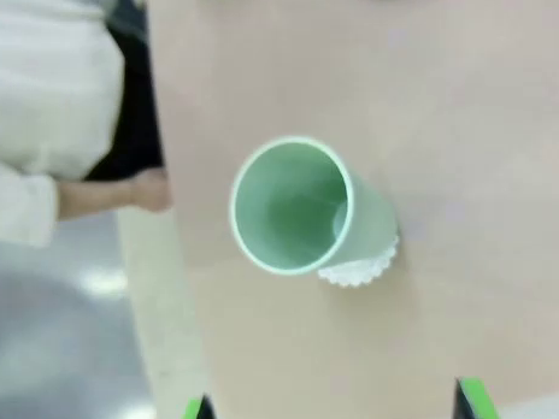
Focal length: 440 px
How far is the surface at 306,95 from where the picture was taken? Roughly 460 millimetres
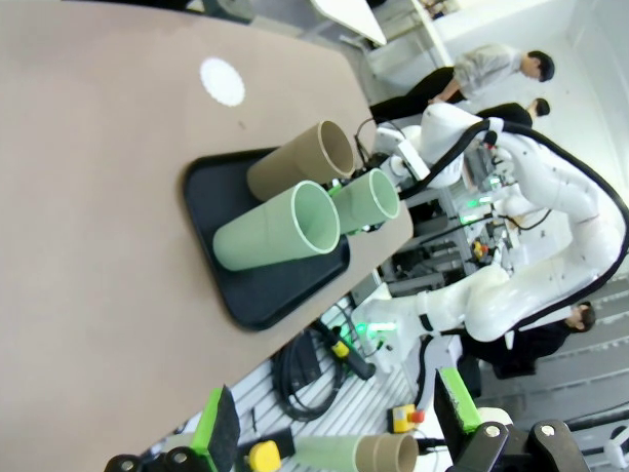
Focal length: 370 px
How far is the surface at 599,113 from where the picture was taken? Roughly 3055 millimetres
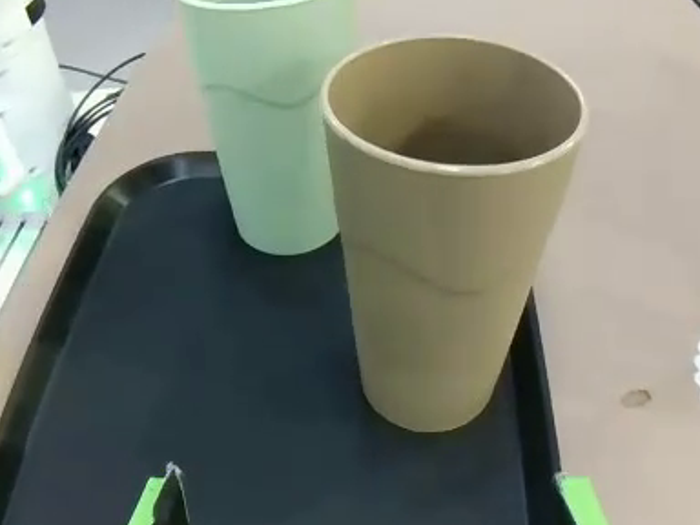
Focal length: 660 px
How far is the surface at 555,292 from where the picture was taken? Roughly 357 millimetres
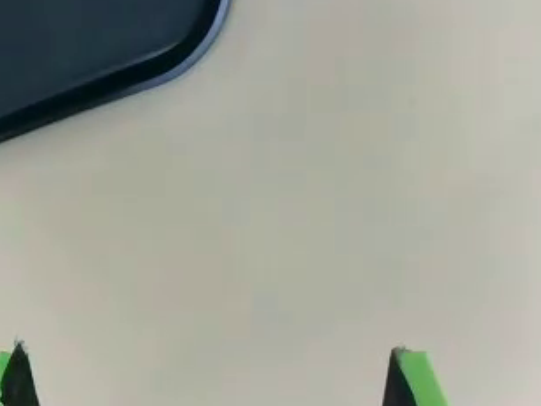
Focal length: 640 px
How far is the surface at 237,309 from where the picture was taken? Roughly 379 millimetres
